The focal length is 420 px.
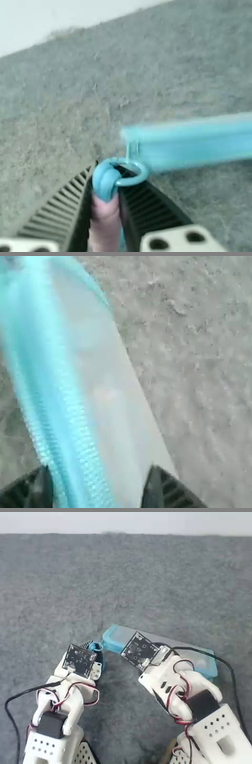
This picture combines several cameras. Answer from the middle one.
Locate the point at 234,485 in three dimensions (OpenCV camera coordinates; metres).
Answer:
(0.067, 0.065, 0.267)

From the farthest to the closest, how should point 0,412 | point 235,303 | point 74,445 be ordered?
1. point 235,303
2. point 0,412
3. point 74,445

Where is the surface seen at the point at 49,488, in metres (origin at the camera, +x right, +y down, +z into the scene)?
(-0.023, 0.032, 0.125)

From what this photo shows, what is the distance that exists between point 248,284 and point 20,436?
0.707 ft

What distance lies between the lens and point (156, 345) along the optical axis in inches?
10.97

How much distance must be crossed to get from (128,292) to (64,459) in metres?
0.17

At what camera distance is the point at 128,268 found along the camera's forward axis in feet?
0.95

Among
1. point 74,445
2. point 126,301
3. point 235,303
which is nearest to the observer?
point 74,445

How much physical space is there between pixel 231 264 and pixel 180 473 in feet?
0.56

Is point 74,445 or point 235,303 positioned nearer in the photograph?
point 74,445

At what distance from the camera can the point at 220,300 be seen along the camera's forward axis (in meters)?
0.32

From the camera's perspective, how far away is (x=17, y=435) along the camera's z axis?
0.712 ft

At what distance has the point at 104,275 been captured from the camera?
27.9 cm

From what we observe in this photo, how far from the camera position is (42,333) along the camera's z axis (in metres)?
0.16

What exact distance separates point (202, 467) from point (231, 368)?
0.08 m

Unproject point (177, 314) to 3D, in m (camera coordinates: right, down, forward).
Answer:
(0.035, -0.045, 0.296)

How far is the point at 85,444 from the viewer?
149mm

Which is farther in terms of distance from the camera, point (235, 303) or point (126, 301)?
point (235, 303)

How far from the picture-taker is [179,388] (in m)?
0.28

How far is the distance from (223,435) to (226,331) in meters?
0.08

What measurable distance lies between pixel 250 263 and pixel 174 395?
0.14m

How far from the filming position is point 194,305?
1.002 feet
